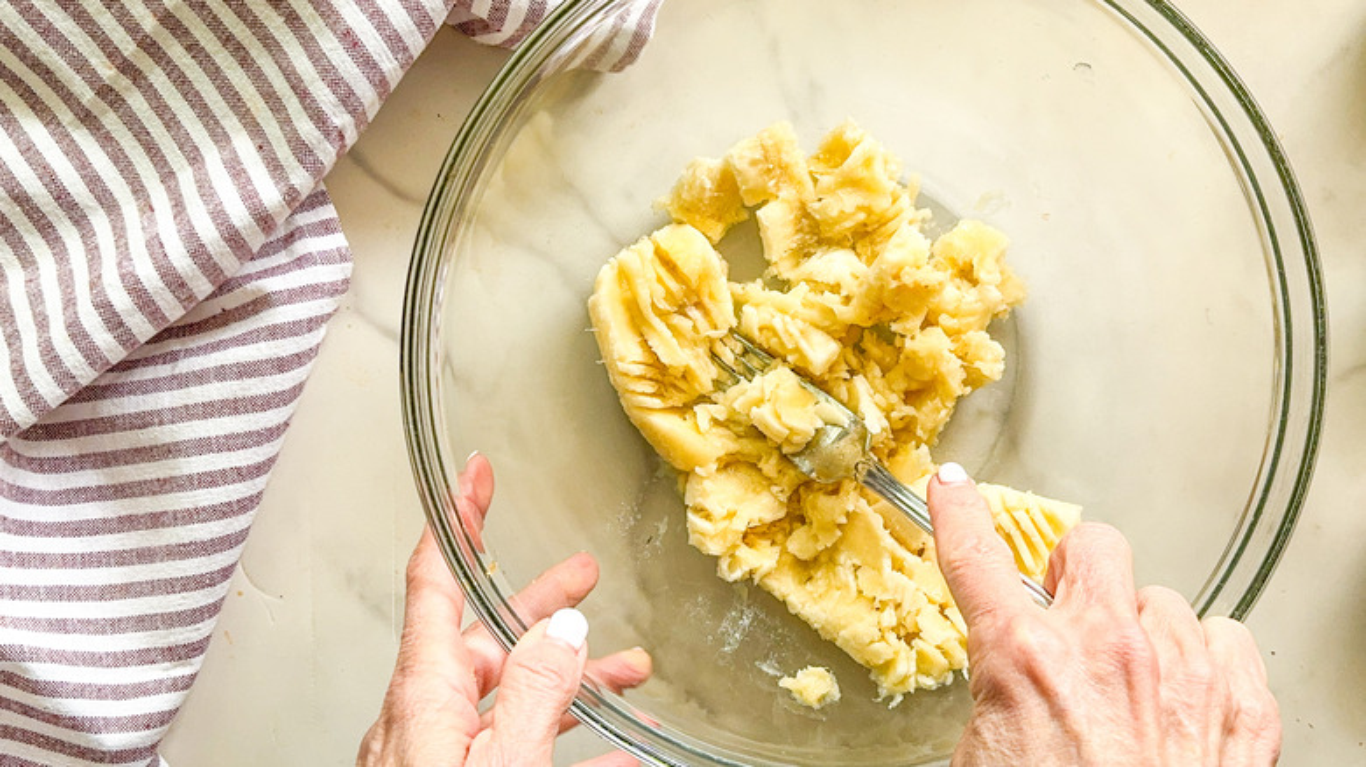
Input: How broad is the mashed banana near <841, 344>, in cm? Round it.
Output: 12 centimetres
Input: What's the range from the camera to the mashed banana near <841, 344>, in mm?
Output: 539 millimetres
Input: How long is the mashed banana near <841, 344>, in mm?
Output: 175 millimetres
